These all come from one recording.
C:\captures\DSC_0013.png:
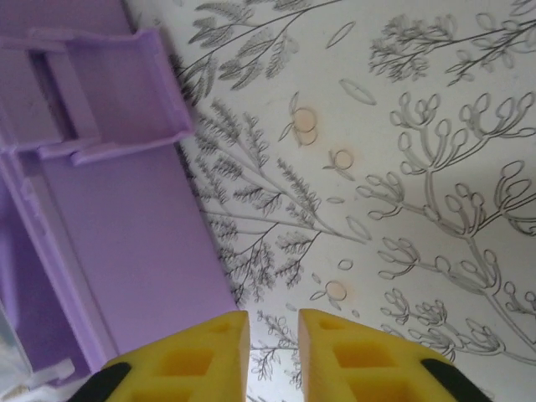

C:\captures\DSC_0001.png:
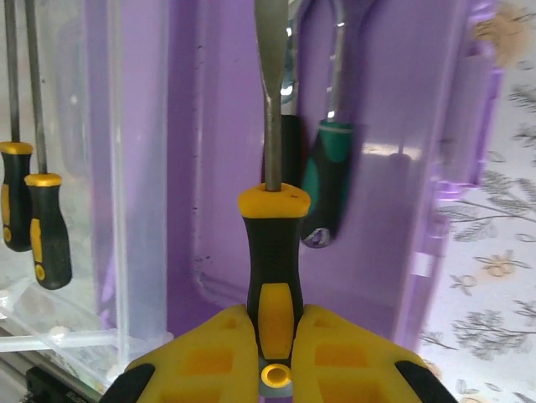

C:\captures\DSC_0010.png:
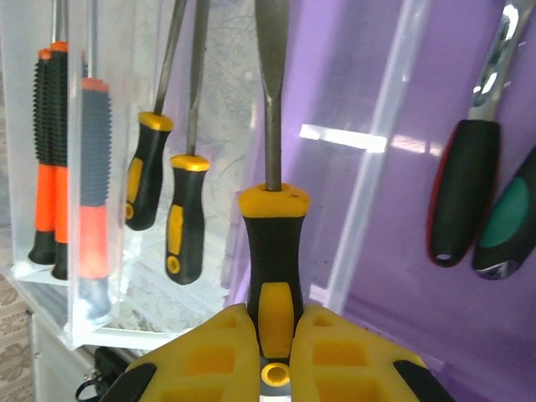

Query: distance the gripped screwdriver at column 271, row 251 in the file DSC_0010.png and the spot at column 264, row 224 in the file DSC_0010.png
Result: 7 mm
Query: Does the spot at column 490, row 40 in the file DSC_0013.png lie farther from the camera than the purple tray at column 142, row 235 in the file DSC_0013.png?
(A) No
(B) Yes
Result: A
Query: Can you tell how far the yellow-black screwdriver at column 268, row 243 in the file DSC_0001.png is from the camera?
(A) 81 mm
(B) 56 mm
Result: A
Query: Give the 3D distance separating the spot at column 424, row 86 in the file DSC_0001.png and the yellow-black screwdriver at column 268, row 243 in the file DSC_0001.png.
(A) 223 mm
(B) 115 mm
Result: B
